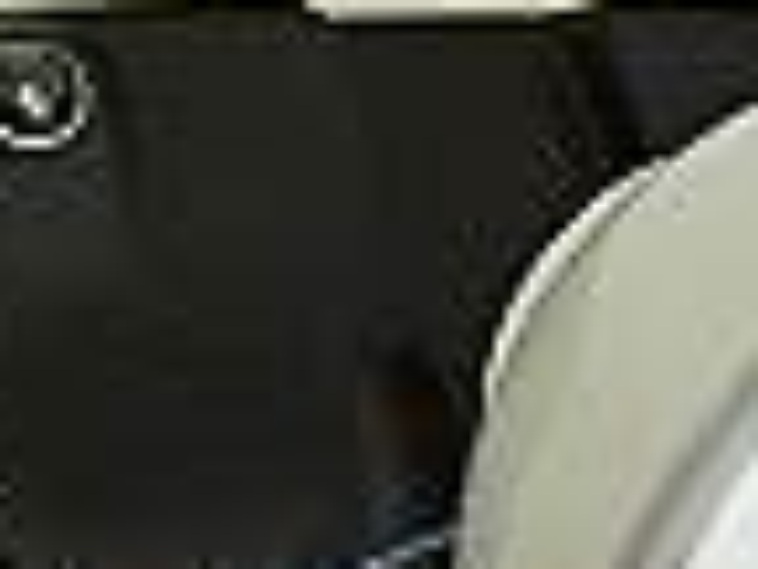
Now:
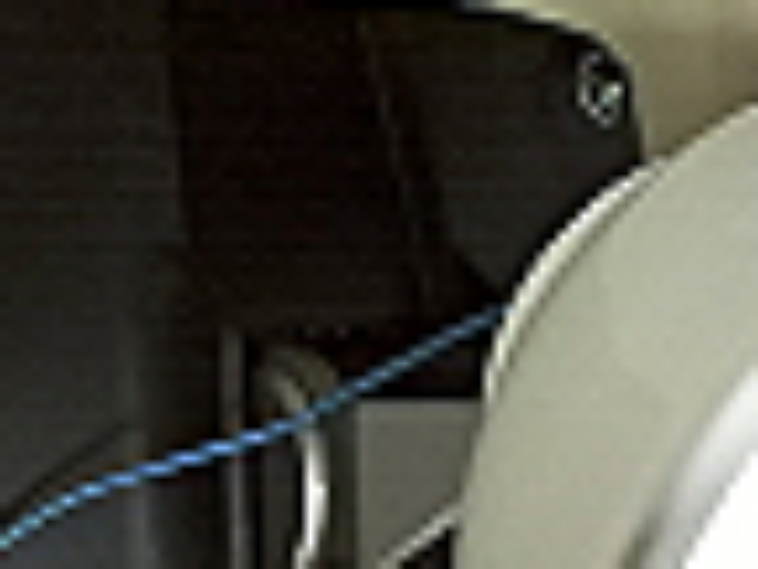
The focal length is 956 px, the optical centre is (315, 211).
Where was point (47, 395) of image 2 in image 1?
[283, 482]
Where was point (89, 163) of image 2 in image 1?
[292, 235]
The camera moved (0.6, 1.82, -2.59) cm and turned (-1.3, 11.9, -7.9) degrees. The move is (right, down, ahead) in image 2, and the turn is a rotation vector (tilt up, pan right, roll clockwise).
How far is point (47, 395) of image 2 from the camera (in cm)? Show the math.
Match in image 1: (283, 482)
Lens distortion: small
Without the rotation = (283, 482) rotated by (1.3, -11.9, 7.9) degrees = (44, 446)
Parallax in y = 446 - 395 = 51 px
Pixels from centre = 446 - 211 = 235 px
Depth = (focal length * move down - pixels from centre * move ahead) / parallax = (956 * 1.82 - 235 * (-2.59)) / 51 = (1739.92 - (-608.65)) / 51 = 2348.57 / 51 = 46.1 cm
